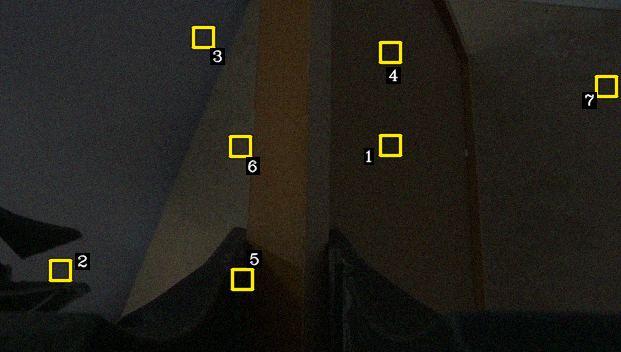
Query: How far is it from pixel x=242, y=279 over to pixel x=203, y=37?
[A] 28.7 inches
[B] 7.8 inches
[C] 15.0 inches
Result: A
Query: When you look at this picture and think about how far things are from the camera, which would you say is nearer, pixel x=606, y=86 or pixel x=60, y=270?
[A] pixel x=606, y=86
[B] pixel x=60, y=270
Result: A
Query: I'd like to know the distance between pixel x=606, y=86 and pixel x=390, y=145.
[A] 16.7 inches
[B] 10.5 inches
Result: B
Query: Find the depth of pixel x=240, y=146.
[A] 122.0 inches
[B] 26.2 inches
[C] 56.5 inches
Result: B
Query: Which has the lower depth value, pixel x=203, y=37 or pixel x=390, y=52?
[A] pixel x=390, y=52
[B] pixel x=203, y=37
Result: A
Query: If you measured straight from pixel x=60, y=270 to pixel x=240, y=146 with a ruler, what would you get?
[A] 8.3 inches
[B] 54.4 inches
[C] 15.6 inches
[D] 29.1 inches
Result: C
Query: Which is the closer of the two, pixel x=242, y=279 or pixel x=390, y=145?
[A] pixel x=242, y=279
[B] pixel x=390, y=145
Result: A
